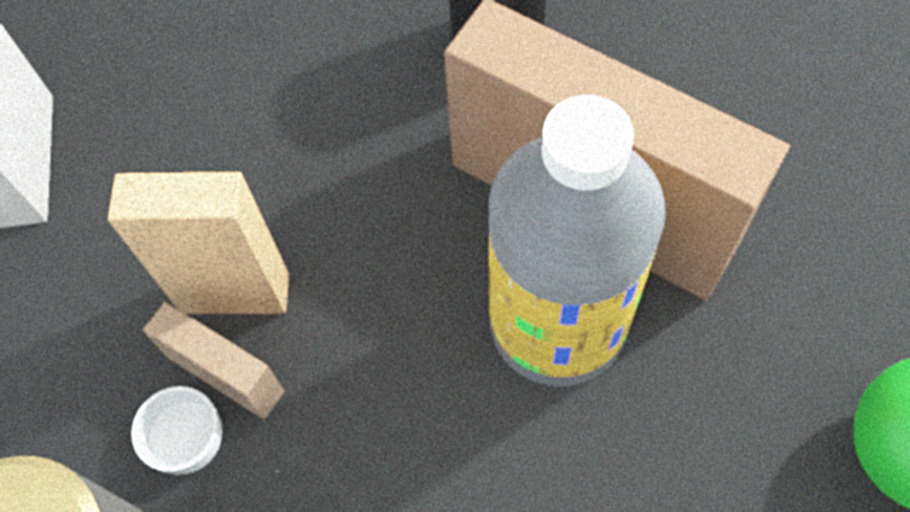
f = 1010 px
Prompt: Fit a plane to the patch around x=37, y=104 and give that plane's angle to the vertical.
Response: 0 deg

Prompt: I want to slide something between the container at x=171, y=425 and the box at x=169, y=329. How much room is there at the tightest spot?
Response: 7 millimetres

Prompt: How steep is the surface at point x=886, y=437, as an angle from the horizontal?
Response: 62 deg

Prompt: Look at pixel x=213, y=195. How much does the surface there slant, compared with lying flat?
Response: 0 deg

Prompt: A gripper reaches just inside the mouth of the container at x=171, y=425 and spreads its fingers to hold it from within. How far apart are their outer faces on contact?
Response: 37 millimetres

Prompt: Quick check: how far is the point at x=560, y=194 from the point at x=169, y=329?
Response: 210 millimetres

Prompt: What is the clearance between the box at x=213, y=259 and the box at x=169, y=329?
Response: 9 millimetres

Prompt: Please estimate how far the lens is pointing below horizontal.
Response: 66 deg

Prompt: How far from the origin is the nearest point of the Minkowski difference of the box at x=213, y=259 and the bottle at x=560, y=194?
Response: 104 millimetres

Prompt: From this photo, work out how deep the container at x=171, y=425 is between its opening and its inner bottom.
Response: 15 millimetres

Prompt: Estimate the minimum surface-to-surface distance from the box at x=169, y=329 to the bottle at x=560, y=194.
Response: 106 millimetres

